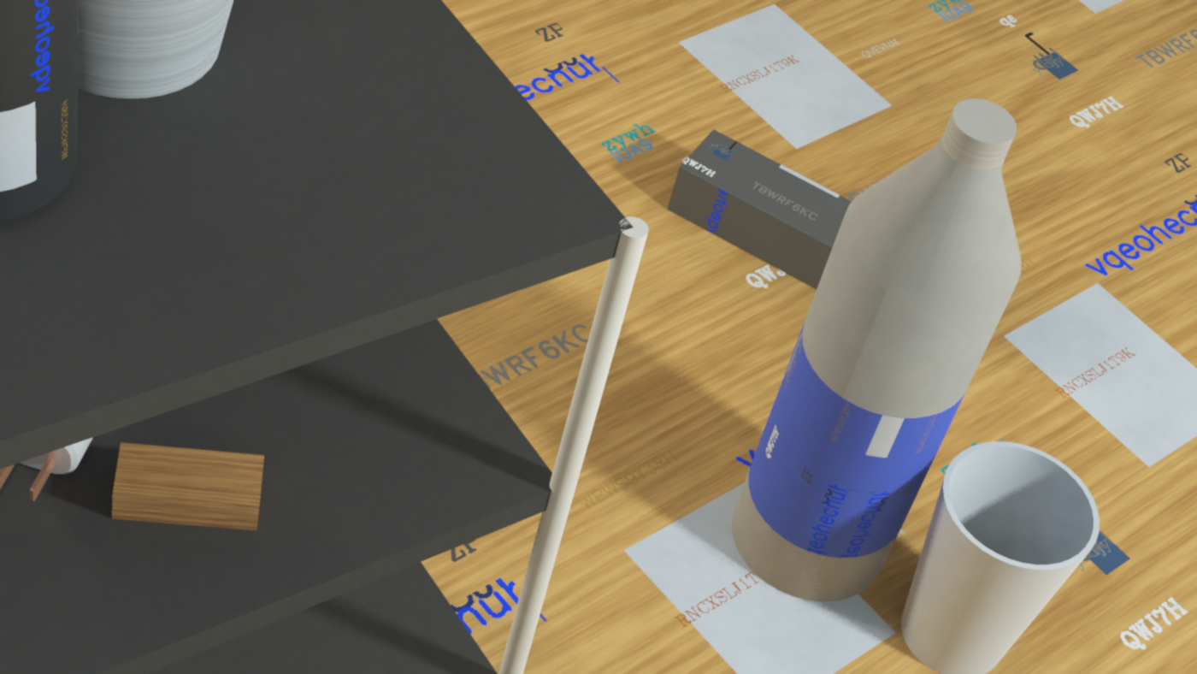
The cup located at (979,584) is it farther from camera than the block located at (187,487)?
yes

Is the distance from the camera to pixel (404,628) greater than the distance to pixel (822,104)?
no

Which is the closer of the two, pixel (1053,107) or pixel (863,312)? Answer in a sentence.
Of pixel (1053,107) and pixel (863,312), the one in front from the camera's view is pixel (863,312).

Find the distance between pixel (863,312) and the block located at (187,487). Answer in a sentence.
The direct distance between pixel (863,312) and the block located at (187,487) works out to 37.6 cm.

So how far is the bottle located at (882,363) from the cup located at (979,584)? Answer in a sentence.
A string stretched from the bottle located at (882,363) to the cup located at (979,584) would measure 13.4 cm.

